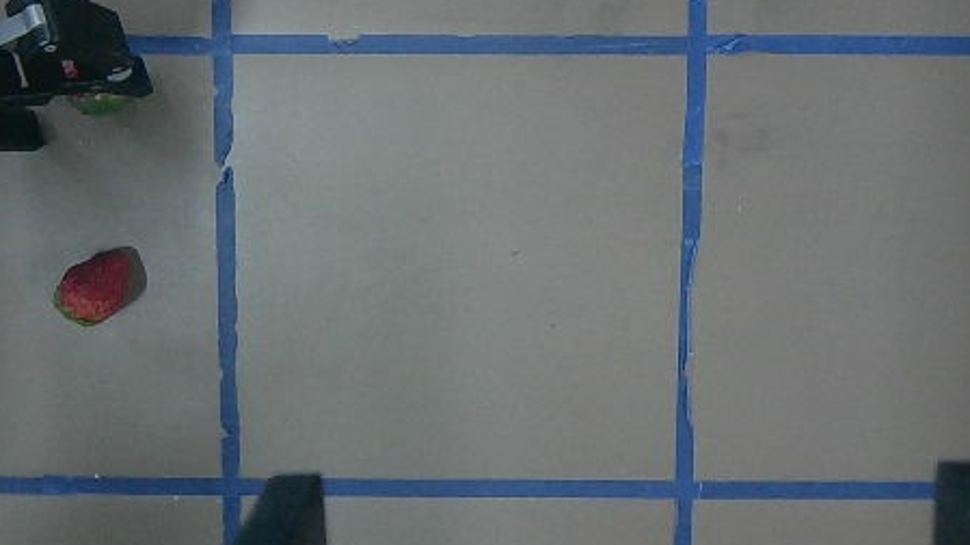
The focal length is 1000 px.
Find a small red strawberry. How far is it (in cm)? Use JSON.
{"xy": [104, 284], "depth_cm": 50.6}
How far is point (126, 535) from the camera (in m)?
0.543
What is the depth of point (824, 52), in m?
0.517
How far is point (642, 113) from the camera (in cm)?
52.0
